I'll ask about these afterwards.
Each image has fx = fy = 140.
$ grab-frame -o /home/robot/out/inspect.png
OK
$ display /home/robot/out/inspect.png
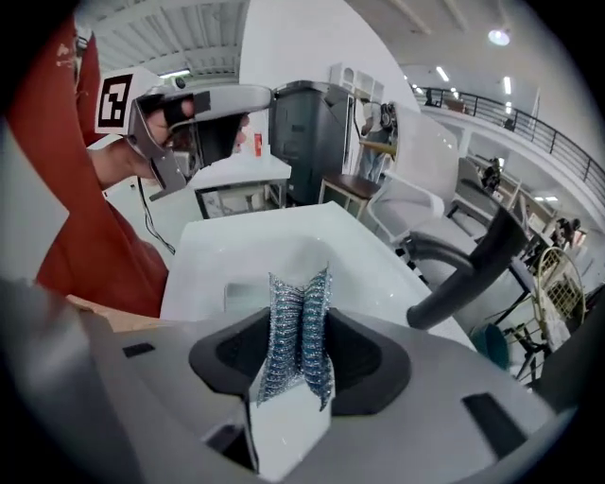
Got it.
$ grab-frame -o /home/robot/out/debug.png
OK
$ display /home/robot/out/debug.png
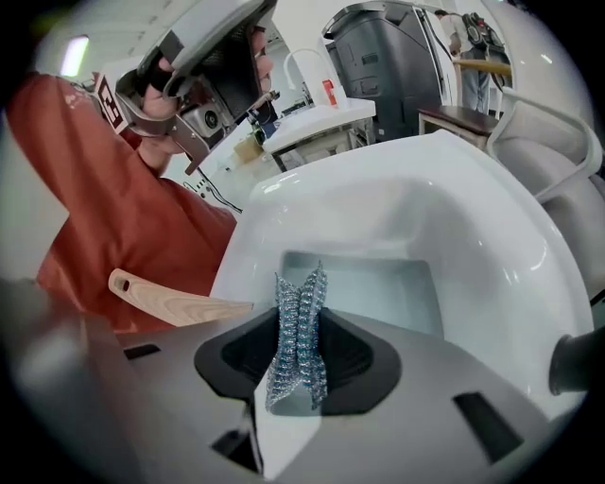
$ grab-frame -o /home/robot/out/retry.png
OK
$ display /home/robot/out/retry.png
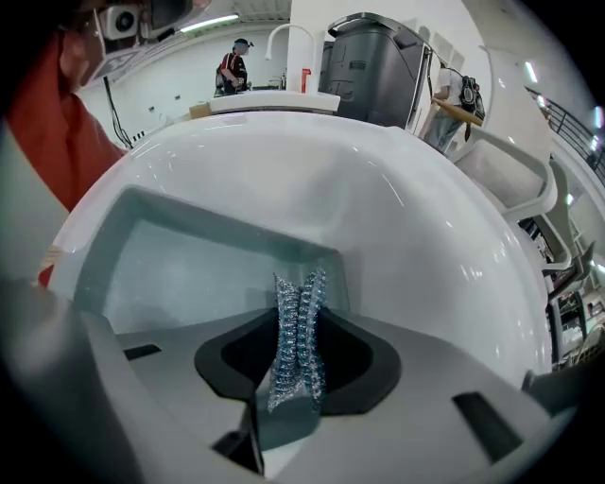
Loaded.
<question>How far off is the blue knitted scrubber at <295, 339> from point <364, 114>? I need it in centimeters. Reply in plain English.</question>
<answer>I'd say 97.6 cm.</answer>
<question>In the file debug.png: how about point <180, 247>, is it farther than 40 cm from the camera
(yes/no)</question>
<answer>No</answer>
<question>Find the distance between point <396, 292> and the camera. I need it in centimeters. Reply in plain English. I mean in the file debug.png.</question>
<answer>Roughly 16.2 cm.</answer>
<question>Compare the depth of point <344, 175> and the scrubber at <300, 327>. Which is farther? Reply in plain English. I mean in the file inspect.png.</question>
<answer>Point <344, 175> is the more distant one.</answer>
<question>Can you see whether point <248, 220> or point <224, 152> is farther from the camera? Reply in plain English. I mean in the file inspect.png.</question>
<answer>Point <248, 220> is further away.</answer>
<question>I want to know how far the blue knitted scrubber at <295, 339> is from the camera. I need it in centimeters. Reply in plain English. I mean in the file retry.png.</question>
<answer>The depth is 8.4 cm.</answer>
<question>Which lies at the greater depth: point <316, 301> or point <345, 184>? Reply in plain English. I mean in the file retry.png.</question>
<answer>Point <345, 184> is further away.</answer>
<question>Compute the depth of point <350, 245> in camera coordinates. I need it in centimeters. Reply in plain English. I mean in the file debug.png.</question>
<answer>That's 20.5 cm.</answer>
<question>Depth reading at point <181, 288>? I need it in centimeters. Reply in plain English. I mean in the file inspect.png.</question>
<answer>Depth: 16.6 cm.</answer>
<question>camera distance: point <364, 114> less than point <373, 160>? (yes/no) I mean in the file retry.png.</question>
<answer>No</answer>
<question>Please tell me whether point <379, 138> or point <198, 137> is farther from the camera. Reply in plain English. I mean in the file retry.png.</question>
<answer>It's point <379, 138>.</answer>
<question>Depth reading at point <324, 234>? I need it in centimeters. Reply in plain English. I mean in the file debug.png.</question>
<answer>Estimated at 20.4 cm.</answer>
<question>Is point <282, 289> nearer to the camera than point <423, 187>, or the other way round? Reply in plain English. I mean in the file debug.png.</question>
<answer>It's point <282, 289>.</answer>
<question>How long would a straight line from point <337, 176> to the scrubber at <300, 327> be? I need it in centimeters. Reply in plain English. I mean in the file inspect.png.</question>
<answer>Somewhere around 99.0 cm.</answer>
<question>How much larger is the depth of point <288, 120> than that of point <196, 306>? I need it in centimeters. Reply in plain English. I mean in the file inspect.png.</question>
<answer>The gap is 70.1 cm.</answer>
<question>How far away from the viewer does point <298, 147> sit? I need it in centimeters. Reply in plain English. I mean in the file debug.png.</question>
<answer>Depth: 55.7 cm.</answer>
